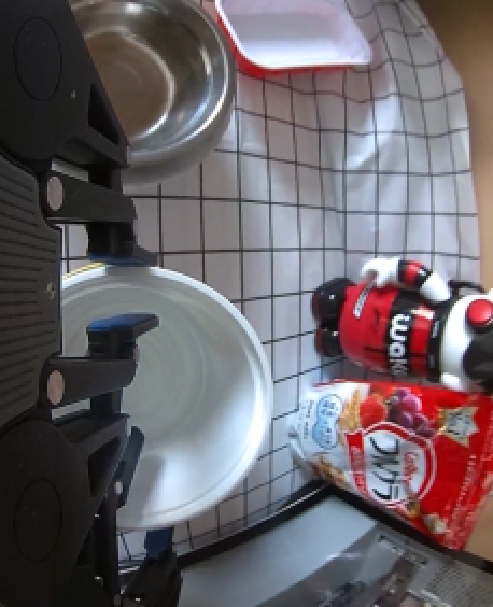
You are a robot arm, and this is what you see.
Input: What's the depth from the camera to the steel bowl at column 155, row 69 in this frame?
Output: I'd estimate 8.7 inches.
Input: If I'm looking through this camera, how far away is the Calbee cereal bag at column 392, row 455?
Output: The depth is 11.2 inches.
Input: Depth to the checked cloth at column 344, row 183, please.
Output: Maybe 13.7 inches.
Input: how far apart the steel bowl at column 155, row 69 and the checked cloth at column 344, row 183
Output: Estimated: 9.3 inches.
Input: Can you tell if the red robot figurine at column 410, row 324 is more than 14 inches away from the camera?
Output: no
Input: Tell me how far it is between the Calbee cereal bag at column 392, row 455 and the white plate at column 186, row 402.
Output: About 9.4 inches, straight-line.
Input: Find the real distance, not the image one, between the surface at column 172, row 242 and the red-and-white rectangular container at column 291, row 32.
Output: Straight line: 11.3 inches.
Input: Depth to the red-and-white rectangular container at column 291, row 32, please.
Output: The red-and-white rectangular container at column 291, row 32 sits about 11.1 inches away.
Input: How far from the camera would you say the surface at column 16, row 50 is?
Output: Roughly 1.4 inches.
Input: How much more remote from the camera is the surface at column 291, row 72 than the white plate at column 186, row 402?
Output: Roughly 4.2 inches farther from the camera.
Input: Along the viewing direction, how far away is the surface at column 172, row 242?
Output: 10.7 inches.
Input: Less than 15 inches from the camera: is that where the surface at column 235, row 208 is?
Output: yes
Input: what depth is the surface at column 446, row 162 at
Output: 12.0 inches or so.
